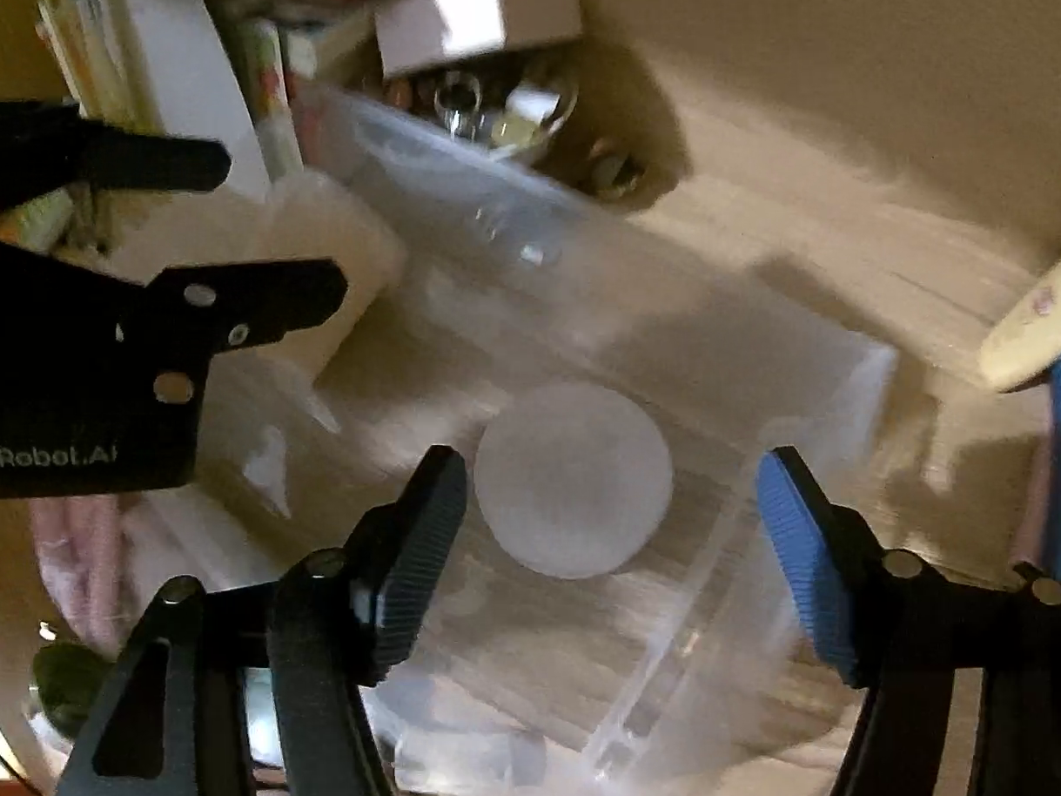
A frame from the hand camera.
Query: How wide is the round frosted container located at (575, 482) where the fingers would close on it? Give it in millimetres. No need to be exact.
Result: 66 millimeters.
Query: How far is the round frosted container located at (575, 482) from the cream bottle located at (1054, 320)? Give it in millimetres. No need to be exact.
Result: 236 millimeters.
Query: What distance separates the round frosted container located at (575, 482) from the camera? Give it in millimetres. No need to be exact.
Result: 167 millimeters.
